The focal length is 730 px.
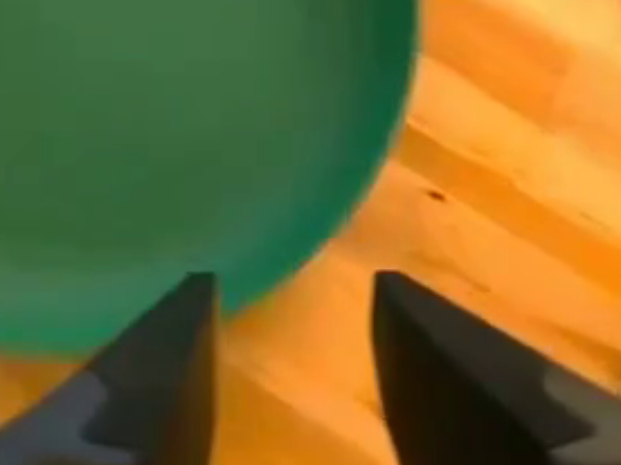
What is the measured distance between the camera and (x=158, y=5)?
280 mm

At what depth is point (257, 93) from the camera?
285mm

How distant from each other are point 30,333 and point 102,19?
0.406 ft

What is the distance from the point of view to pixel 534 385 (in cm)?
7.5

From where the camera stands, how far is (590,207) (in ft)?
1.02

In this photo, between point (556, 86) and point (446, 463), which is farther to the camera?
point (556, 86)

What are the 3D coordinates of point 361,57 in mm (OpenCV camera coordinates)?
(19, -68, 284)

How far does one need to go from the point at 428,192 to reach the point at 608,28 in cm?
10.7

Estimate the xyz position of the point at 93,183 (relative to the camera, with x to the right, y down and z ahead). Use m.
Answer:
(-0.084, -0.019, 0.273)

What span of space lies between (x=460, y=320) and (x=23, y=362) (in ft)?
0.74

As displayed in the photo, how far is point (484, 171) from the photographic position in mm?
306

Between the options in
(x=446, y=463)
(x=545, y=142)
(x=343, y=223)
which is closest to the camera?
(x=446, y=463)

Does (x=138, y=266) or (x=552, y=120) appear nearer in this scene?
(x=138, y=266)

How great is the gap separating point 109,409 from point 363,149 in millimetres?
221

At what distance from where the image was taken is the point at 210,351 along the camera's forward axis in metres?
0.09

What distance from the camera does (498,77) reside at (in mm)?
311

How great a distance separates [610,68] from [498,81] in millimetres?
49

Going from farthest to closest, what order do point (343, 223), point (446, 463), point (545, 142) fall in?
1. point (545, 142)
2. point (343, 223)
3. point (446, 463)

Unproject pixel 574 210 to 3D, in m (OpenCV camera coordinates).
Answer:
(0.107, -0.010, 0.311)

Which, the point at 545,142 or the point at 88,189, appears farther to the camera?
the point at 545,142

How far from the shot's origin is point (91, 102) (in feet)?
0.90

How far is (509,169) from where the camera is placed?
1.011 ft

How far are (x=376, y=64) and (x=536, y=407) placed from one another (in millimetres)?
227
